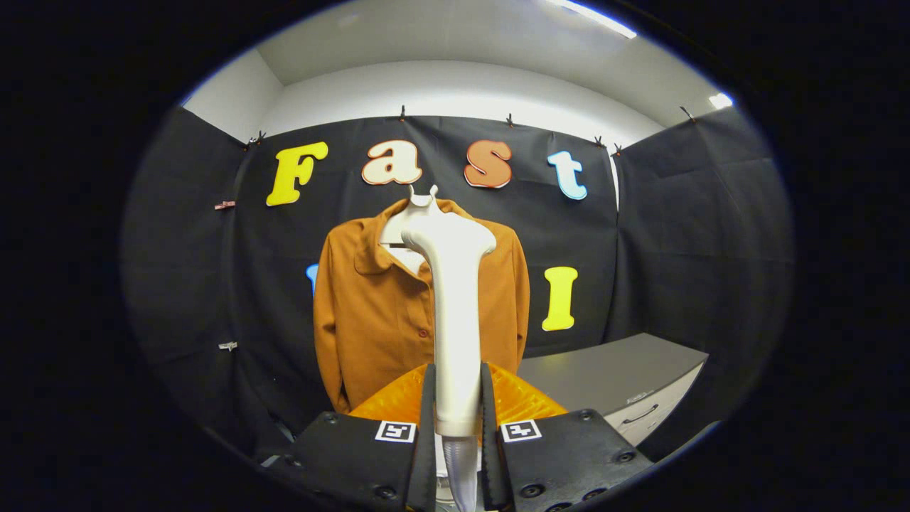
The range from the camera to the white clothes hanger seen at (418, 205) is 44.2 centimetres.
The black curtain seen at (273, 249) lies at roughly 69.1 centimetres from the camera.
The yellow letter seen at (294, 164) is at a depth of 70.6 centimetres.
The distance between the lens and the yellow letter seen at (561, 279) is 91.7 centimetres.
